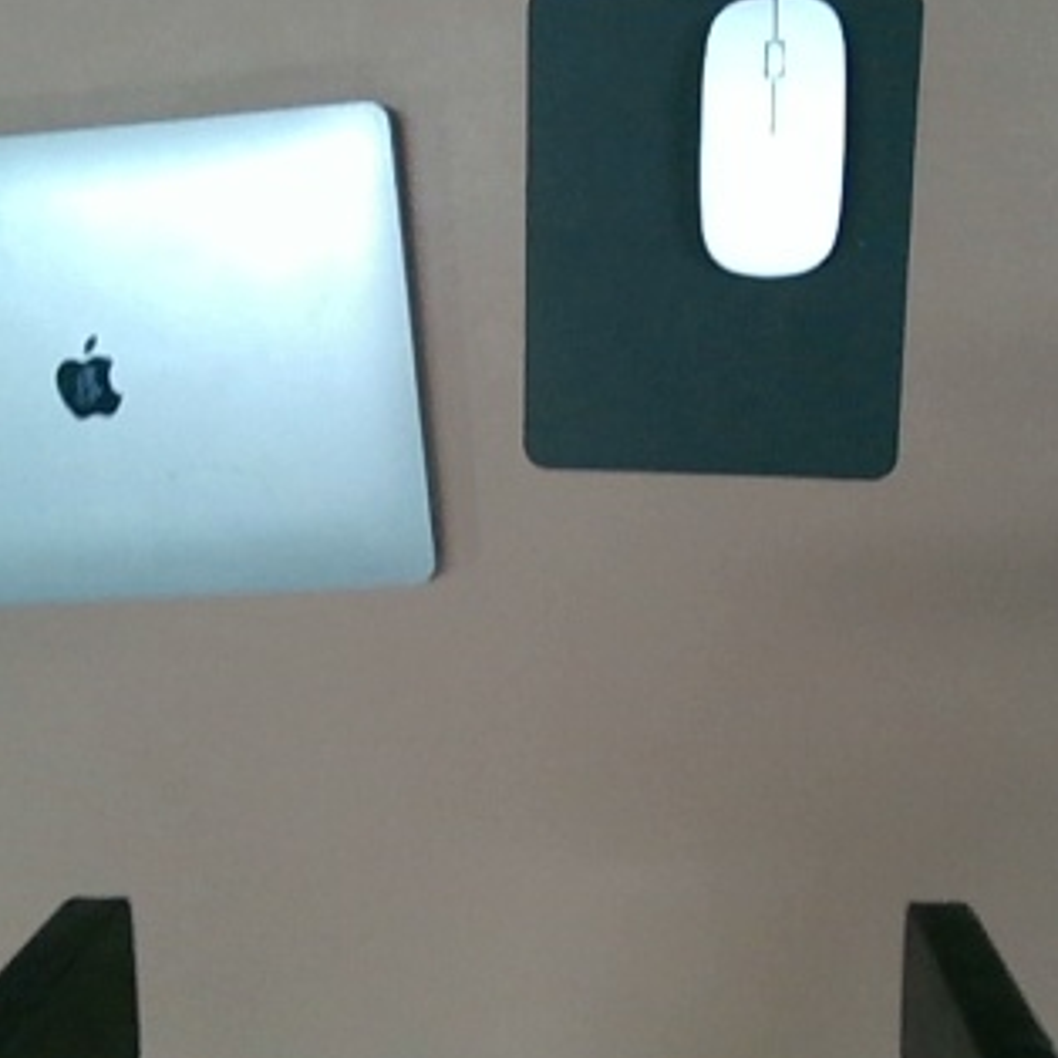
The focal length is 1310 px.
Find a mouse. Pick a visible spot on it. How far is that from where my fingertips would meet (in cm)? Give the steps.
Where the fingertips would meet: at (518, 969), depth: about 16.4 cm
Mouse: at (773, 58), depth: about 52.8 cm
Forward = object depth - fingertip depth = 52.8 - 16.4 = 36.4 cm
Right of the fingertips: about 8.0 cm
Down from the fingertips: about -23.1 cm
Total distance = sqrt(forward^2 + right^2 + down^2) = sqrt(36.4^2 + 8.0^2 + (-23.1)^2) = 43.8 cm
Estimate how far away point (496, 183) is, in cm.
56.8
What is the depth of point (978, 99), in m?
0.54
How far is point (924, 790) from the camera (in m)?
0.60
